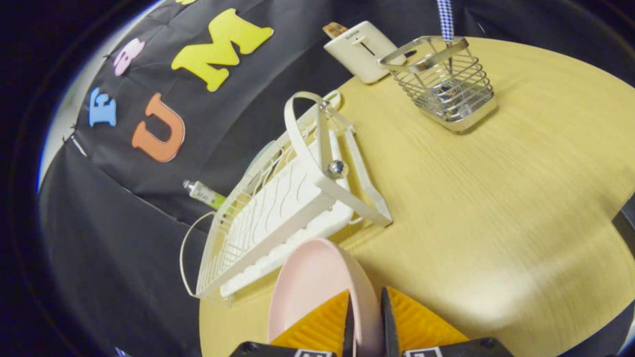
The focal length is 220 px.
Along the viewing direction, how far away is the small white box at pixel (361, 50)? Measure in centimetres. 38.4
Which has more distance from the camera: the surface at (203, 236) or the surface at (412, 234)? surface at (203, 236)
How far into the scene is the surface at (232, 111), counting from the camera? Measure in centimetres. 79.6
